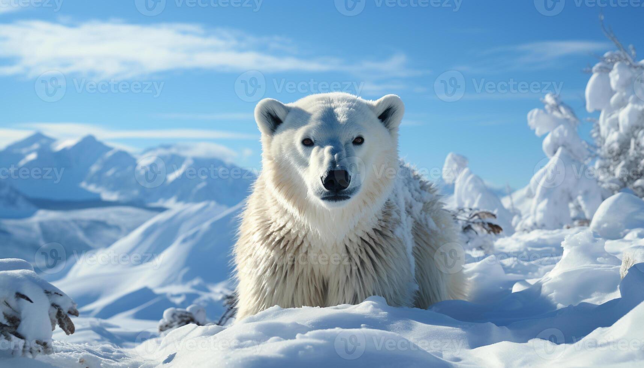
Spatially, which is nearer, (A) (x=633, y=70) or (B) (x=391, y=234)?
(B) (x=391, y=234)

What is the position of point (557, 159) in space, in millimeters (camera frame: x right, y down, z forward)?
(9960, -1026, 19141)

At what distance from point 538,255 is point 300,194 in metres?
6.02

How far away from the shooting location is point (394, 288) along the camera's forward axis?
12.6 feet

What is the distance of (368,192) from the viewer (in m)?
3.75

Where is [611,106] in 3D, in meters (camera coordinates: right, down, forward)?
(11.90, -3.19, 18.56)

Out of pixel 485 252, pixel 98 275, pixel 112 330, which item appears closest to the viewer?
pixel 112 330

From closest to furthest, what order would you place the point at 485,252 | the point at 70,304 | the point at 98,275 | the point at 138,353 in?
the point at 70,304 → the point at 138,353 → the point at 485,252 → the point at 98,275

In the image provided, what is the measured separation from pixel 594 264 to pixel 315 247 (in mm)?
2375

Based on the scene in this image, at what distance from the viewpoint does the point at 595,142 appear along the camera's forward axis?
854 inches

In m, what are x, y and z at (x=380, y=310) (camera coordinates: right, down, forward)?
(0.38, 0.83, 2.97)

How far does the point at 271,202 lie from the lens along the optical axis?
4.06m

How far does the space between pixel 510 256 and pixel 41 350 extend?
769cm

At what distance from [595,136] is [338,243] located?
2247cm

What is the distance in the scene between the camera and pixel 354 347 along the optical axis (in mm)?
2242

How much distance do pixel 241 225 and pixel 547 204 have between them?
18.6 meters

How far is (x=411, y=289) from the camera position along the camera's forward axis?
3934mm

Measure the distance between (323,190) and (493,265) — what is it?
3.23m

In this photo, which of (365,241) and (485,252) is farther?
(485,252)

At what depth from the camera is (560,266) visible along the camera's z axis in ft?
13.7

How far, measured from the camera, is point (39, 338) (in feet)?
7.22

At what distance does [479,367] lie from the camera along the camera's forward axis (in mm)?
2193

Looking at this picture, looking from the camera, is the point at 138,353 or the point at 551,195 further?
the point at 551,195
